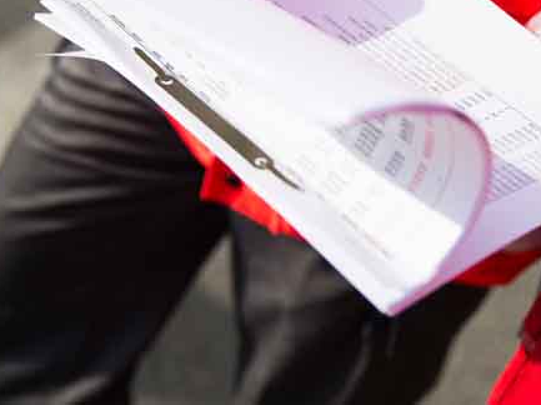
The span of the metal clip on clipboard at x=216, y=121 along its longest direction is 12.5 centimetres.
